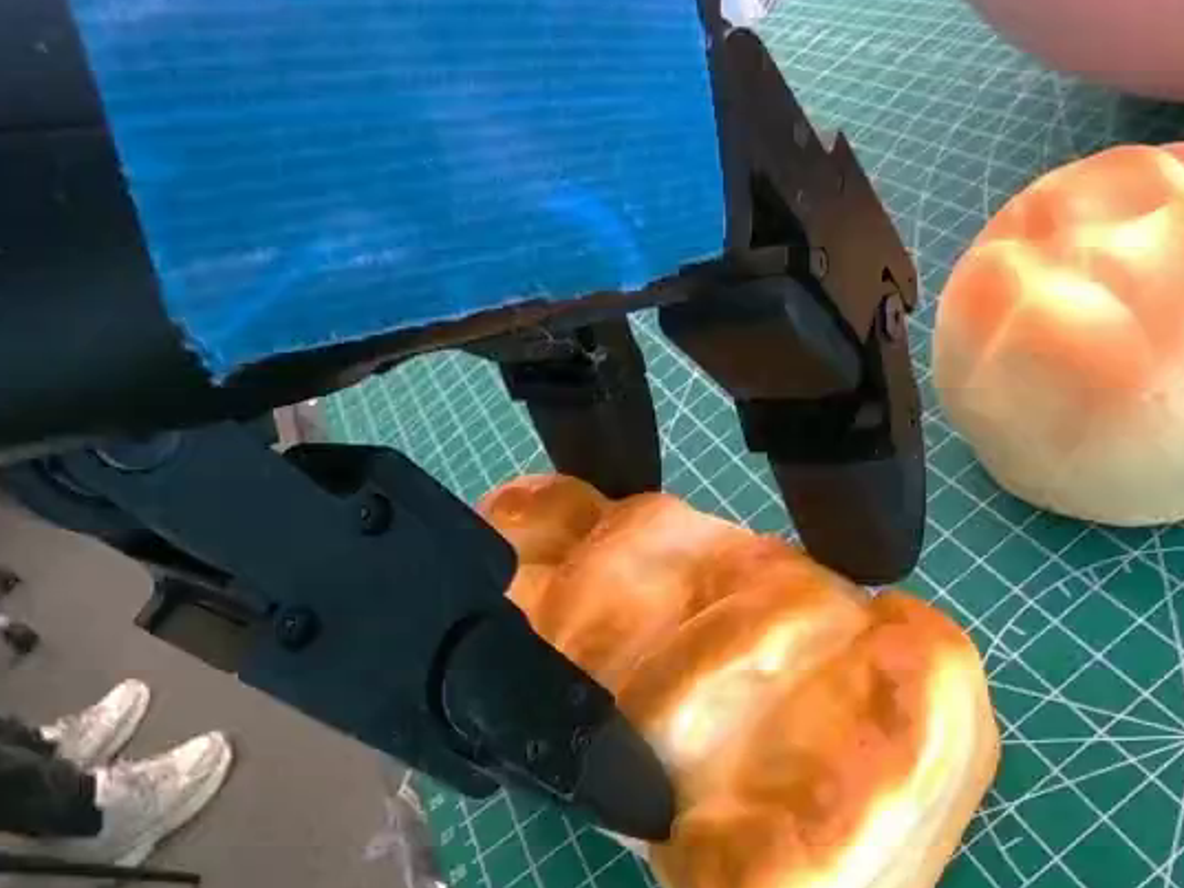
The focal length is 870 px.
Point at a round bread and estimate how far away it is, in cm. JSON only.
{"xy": [1156, 327], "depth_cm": 13.6}
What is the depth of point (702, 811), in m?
0.120
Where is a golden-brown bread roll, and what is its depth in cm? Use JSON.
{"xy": [814, 712], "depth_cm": 12.1}
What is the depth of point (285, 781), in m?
1.249
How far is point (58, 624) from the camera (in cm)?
190.9
